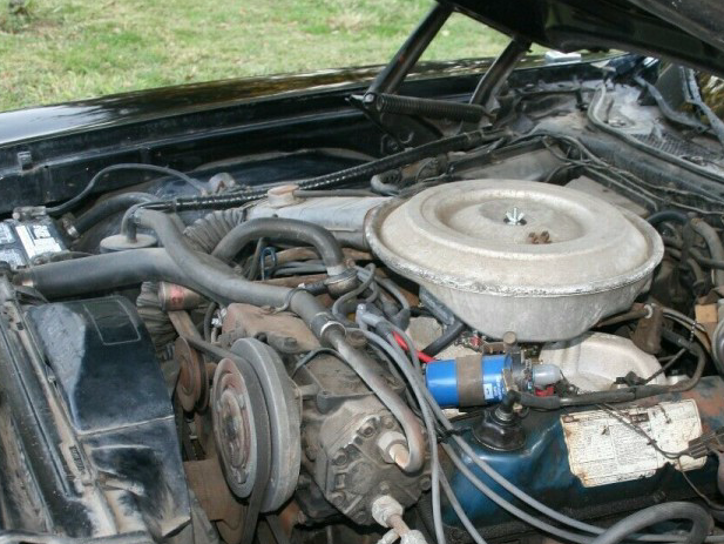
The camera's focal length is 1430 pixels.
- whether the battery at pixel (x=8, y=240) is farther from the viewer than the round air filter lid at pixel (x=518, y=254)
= Yes
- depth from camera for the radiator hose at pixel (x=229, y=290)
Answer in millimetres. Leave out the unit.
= 1896
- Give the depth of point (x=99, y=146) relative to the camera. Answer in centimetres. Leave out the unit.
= 244.9
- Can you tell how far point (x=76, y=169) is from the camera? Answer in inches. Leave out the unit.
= 94.0
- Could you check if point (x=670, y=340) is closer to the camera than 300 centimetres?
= Yes
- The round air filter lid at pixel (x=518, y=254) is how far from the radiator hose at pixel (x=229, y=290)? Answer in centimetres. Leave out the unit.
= 39.8
